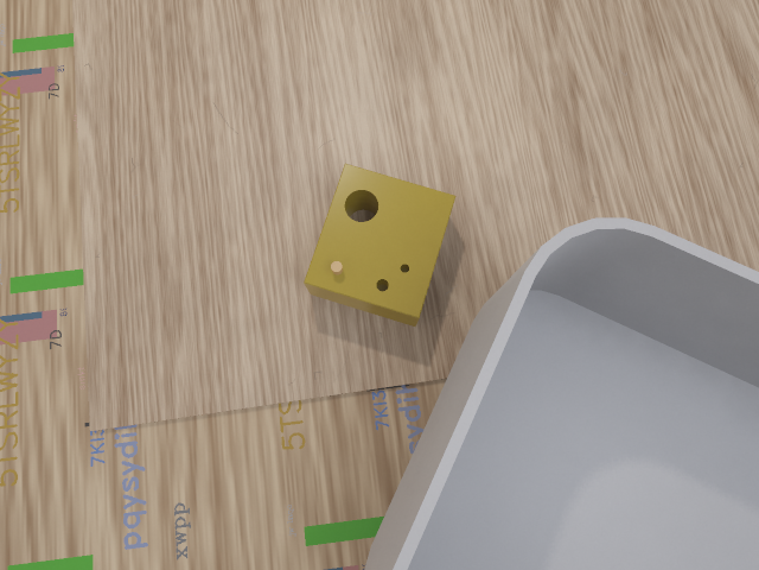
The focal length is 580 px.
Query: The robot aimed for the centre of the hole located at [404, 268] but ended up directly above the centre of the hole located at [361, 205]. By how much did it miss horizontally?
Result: roughly 0.040 meters
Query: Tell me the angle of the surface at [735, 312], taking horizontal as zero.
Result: roughly 90°
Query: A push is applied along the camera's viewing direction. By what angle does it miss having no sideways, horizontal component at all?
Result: roughly 12°
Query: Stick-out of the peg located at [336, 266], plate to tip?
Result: roughly 0.006 meters
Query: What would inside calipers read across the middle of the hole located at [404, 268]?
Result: roughly 0.004 meters
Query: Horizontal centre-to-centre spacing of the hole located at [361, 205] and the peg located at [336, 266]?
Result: roughly 0.036 meters
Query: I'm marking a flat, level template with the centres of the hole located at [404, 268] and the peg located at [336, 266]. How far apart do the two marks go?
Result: roughly 0.034 meters
